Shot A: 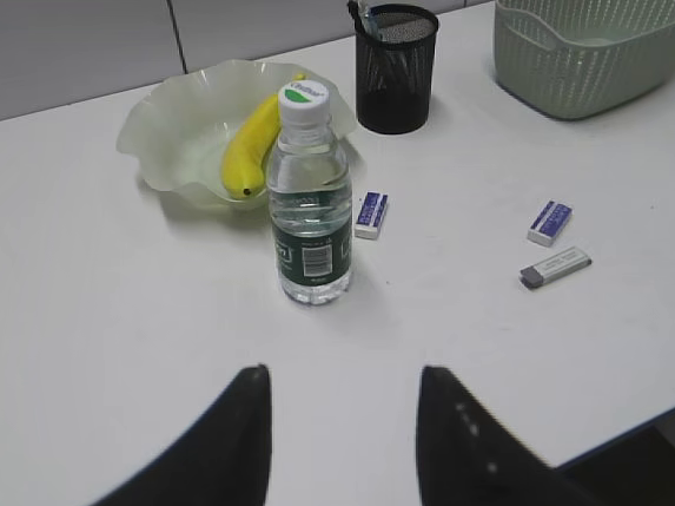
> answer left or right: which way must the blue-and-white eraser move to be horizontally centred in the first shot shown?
left
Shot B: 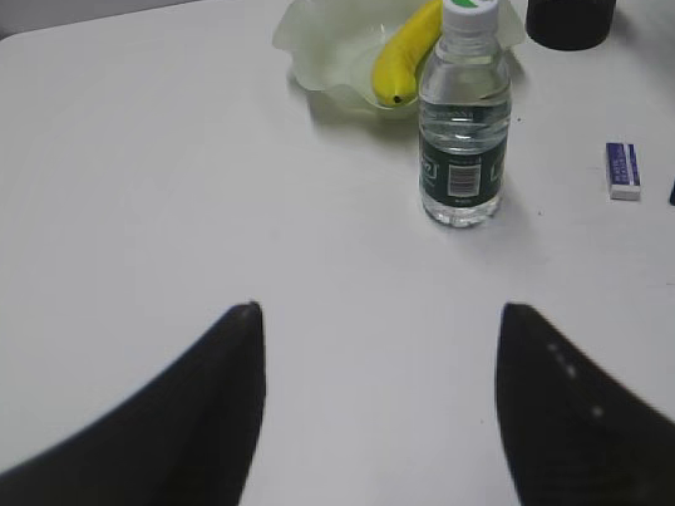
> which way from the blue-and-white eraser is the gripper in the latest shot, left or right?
left
